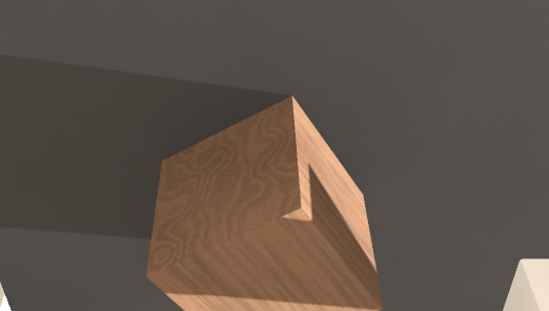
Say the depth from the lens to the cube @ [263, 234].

It's about 13.5 centimeters away.

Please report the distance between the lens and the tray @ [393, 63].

Roughly 15.4 centimeters.

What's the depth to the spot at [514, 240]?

Around 19.1 centimeters.

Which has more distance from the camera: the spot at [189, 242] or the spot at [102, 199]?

Farther: the spot at [102, 199]

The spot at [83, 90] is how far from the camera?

Maybe 15.6 centimeters.

